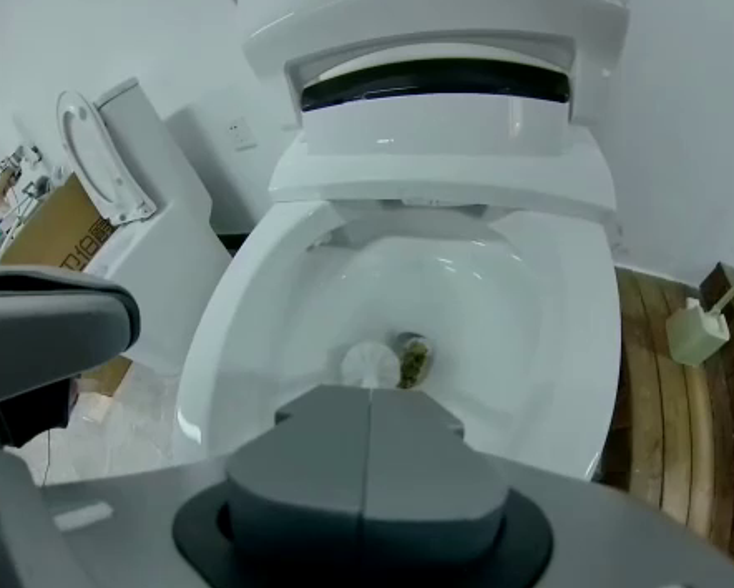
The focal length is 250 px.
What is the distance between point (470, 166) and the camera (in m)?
0.230

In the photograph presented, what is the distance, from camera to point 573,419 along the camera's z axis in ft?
0.400

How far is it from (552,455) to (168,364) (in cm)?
91.1

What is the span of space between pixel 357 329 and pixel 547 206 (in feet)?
0.961

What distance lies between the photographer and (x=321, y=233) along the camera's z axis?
1.055ft

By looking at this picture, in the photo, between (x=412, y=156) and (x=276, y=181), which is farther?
(x=276, y=181)

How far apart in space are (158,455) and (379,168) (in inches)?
36.50

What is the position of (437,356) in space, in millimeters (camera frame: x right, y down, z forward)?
(114, 99, 388)

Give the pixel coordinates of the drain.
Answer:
(406, 361)

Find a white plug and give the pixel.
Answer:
[698, 333]

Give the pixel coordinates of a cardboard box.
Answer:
[55, 235]

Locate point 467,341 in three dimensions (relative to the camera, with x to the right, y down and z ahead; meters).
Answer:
(0.140, 0.064, 0.330)

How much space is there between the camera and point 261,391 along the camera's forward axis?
0.801 ft

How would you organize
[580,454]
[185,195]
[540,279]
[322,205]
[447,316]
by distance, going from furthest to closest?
[185,195]
[447,316]
[322,205]
[540,279]
[580,454]

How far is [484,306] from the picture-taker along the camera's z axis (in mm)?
311

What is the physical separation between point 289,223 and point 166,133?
57.3cm

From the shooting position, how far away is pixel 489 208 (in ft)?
0.862

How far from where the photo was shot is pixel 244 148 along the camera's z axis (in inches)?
23.60

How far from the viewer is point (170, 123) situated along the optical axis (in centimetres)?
56.5

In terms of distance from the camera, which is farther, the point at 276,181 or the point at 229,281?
the point at 276,181
